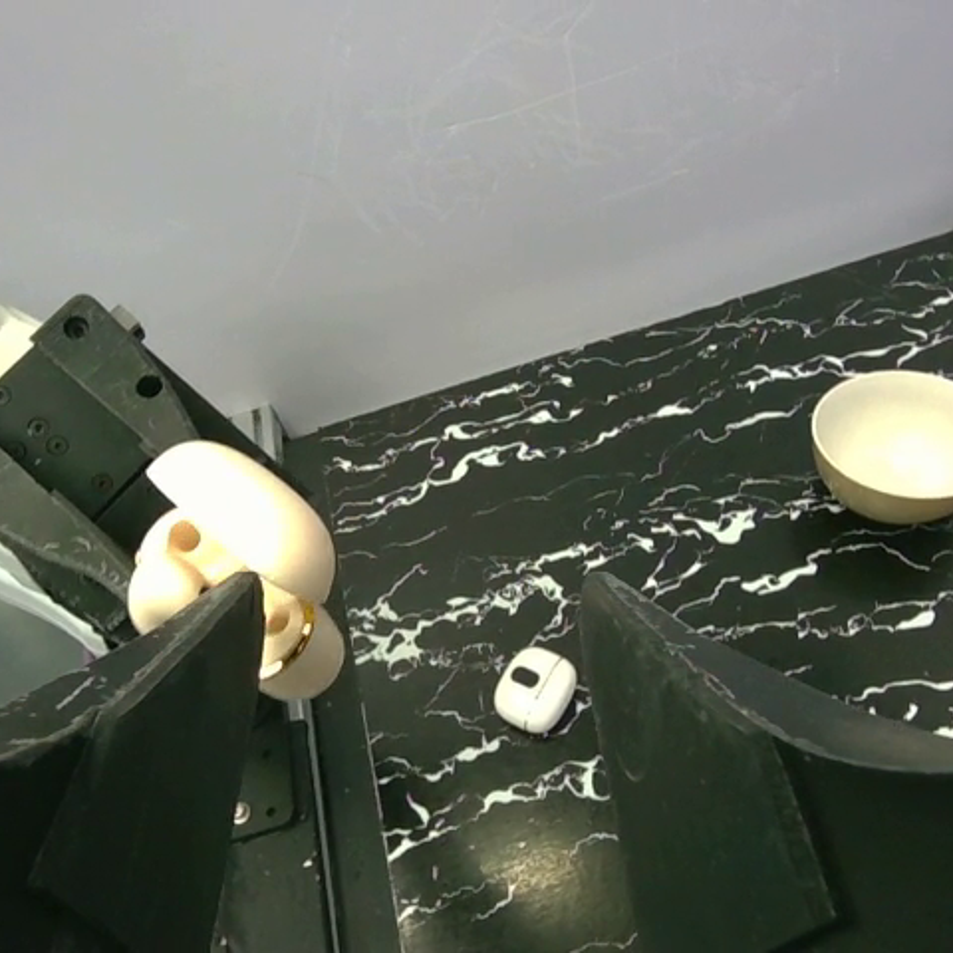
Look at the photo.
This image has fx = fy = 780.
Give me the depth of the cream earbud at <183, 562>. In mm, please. It's 168 mm away.
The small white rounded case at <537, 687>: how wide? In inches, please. Best guess: 1.8 in.
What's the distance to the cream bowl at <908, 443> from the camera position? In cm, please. The cream bowl at <908, 443> sits about 54.2 cm away.
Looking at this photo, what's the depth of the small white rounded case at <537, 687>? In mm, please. About 497 mm from the camera.
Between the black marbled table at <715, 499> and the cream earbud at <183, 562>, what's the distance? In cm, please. About 49.7 cm, straight-line.
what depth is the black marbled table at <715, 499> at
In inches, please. About 23.0 in from the camera.
